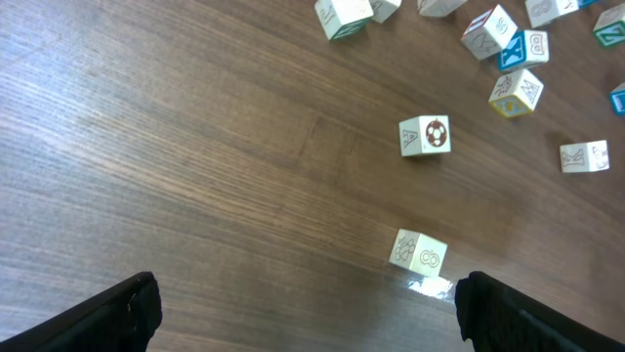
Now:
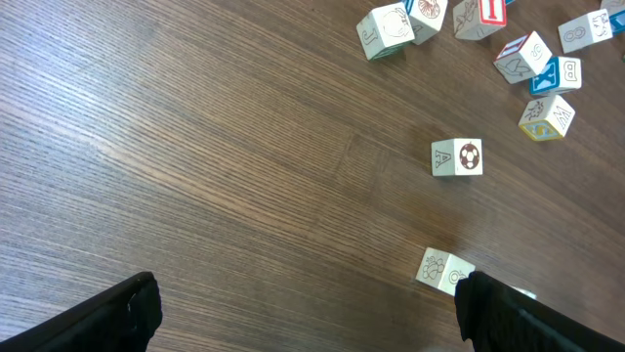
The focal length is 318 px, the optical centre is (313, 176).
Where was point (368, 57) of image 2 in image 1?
[328, 37]
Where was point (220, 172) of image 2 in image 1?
[177, 160]
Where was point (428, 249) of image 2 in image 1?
[400, 231]
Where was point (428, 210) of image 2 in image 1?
[398, 191]
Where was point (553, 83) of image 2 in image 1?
[520, 57]
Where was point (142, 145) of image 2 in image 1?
[91, 135]
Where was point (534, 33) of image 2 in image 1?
[498, 7]
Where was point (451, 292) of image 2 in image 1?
[423, 273]
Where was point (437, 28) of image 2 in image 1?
[398, 4]
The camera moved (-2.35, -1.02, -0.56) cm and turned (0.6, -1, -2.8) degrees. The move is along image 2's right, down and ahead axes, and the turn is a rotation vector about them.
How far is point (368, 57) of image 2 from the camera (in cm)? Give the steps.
Same point in image 1: (328, 37)
Lens distortion: small
Corrected for the turn = (328, 37) rotated by (-0.6, 1, 2.8) degrees = (340, 42)
Disparity in x = 340 - 368 = -28 px
Pixels from centre = 340 - 313 = 27 px
Depth = (focal length * move right - pixels from centre * move ahead) / disparity = (318 * (-2.35) - 27 * (-0.56)) / (-28) = (-747.3 - (-15.12)) / (-28) = -732.18 / (-28) = 26.1 cm
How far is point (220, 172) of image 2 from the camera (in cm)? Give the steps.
Same point in image 1: (177, 160)
Lens distortion: small
Corrected for the turn = (177, 160) rotated by (-0.6, 1, 2.8) degrees = (184, 157)
Disparity in x = 184 - 220 = -36 px
Pixels from centre = 184 - 313 = -129 px
Depth = (focal length * move right - pixels from centre * move ahead) / disparity = (318 * (-2.35) - (-129) * (-0.56)) / (-36) = (-747.3 - 72.24) / (-36) = -819.54 / (-36) = 22.8 cm
